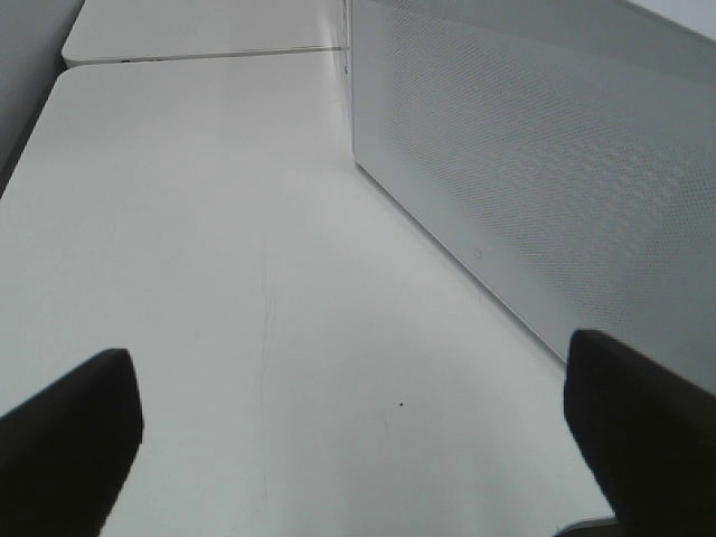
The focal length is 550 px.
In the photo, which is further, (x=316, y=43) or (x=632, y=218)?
(x=316, y=43)

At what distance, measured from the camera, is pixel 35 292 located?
1.481 feet

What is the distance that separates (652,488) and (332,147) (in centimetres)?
50.0

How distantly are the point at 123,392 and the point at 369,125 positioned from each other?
40.0 cm

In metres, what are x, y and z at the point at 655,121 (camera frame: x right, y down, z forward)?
(0.136, -0.056, 0.254)

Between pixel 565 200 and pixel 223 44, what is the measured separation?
53.2 centimetres

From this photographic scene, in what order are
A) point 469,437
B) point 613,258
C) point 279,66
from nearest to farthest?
point 613,258
point 469,437
point 279,66

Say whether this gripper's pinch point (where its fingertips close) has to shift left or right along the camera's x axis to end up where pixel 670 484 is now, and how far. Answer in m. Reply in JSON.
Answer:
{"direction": "right", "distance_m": 0.049}

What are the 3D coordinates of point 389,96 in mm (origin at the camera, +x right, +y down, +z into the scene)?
(27, -116, 436)

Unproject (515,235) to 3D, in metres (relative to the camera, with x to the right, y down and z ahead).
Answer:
(0.109, -0.006, 0.377)

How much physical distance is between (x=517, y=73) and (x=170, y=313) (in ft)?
1.004

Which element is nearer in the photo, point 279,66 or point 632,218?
point 632,218

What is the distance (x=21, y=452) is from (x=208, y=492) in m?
0.296

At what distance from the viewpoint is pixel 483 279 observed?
44.1 cm

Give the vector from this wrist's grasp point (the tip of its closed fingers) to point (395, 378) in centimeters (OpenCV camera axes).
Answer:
(2.8, 6.5, 27.4)

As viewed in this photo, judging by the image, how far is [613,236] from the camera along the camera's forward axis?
304 millimetres

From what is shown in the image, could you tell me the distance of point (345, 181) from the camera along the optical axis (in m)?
0.533

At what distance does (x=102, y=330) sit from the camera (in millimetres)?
426

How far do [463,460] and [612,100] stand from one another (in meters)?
0.233

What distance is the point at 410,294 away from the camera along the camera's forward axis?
17.43 inches

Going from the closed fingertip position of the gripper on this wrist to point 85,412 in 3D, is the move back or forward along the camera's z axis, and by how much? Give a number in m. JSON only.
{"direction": "back", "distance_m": 0.022}

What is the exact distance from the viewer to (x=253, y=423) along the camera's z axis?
1.231 feet

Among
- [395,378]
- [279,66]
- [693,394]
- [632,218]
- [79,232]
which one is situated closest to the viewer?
[693,394]

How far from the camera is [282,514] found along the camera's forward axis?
1.107ft

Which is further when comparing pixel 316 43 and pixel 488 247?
pixel 316 43

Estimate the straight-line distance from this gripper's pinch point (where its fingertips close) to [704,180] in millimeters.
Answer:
207

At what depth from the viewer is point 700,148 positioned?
241 millimetres
